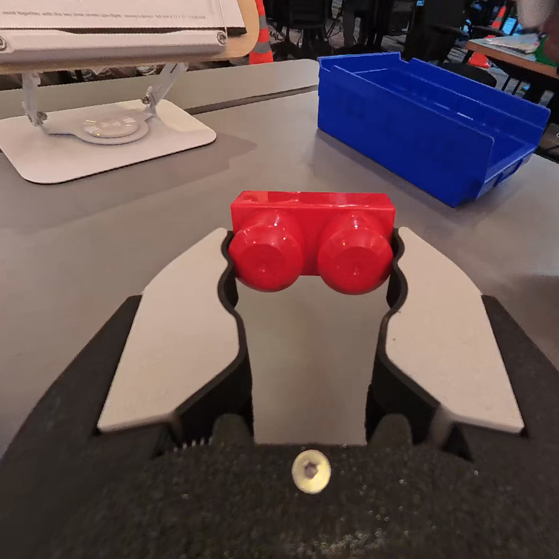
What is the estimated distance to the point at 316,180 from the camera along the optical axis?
401 millimetres

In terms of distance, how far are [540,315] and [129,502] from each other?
1.171ft

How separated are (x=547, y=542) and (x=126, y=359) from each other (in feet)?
0.264

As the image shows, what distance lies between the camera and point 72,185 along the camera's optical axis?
0.354 m

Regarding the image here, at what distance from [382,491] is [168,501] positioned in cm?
3.1

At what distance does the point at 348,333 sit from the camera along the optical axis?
0.256m

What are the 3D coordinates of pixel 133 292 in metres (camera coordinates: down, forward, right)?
(0.008, 0.271, -0.113)

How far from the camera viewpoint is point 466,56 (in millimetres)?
1941

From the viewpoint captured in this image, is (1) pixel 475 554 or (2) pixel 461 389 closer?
(1) pixel 475 554

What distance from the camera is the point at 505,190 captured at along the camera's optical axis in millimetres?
428

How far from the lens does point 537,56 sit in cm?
115.9

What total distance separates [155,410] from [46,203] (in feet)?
1.135

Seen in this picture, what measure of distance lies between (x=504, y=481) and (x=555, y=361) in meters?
0.284

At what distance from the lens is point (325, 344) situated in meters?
0.249

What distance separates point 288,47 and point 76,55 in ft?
10.758

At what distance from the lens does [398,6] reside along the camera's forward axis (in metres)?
2.725

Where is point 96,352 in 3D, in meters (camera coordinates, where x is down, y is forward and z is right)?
(0.016, 0.080, -0.041)

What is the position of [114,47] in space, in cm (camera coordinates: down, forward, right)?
(-20.3, 27.7, -14.0)

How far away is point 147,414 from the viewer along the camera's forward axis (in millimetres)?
67
